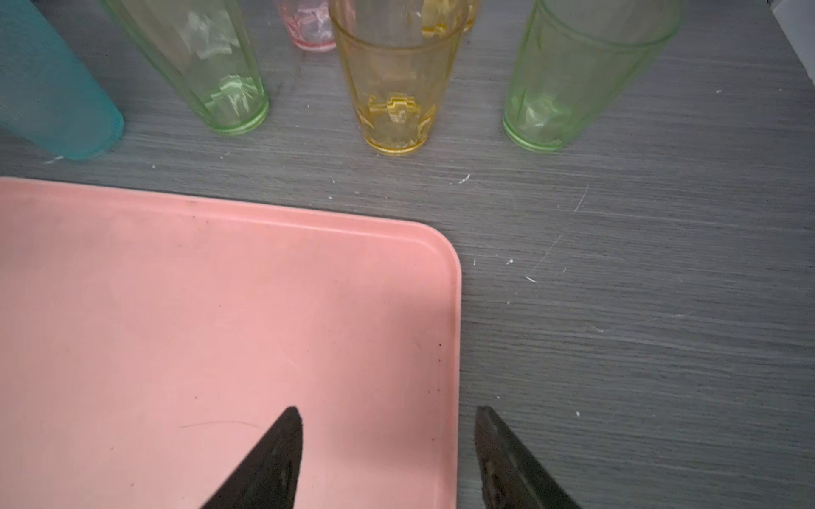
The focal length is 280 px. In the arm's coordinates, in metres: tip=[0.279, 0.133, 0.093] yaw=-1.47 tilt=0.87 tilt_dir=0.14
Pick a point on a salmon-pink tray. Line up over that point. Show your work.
Salmon-pink tray: at (188, 315)
Spot straight below the gripper: (395, 403)
Gap right in the image ≈ -0.138 m
Gap up in the image ≈ 0.051 m
Image right, in the arm's axes = (cos(yaw), sin(yaw)) = (cos(-1.47), sin(-1.47)) = (0.101, -0.995)
Image up, in the arm's axes = (-sin(yaw), cos(yaw)) = (0.995, 0.101)
Move = gap right * image right + gap up * image up = -0.138 * (0.101, -0.995) + 0.051 * (0.995, 0.101) = (0.037, 0.142) m
Target = tip + move = (0.279, 0.133) + (0.037, 0.142) = (0.316, 0.275) m
Length of the move = sqrt(0.037^2 + 0.142^2) = 0.147 m
Already lined up (within 0.02 m)? 0.147 >= 0.02, so no
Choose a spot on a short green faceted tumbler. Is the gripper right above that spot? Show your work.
Short green faceted tumbler: at (590, 43)
Spot straight below the gripper: (395, 403)
Gap right in the image ≈ 0.113 m
Gap up in the image ≈ 0.170 m
Image right, in the arm's axes = (cos(yaw), sin(yaw)) = (cos(-1.47), sin(-1.47)) = (0.101, -0.995)
Image up, in the arm's axes = (-sin(yaw), cos(yaw)) = (0.995, 0.101)
Move = gap right * image right + gap up * image up = 0.113 * (0.101, -0.995) + 0.170 * (0.995, 0.101) = (0.181, -0.095) m
Target = tip + move = (0.279, 0.133) + (0.181, -0.095) = (0.460, 0.038) m
Length of the move = sqrt(0.181^2 + (-0.095)^2) = 0.204 m
Lined up (within 0.02 m)? 0.204 >= 0.02, so no
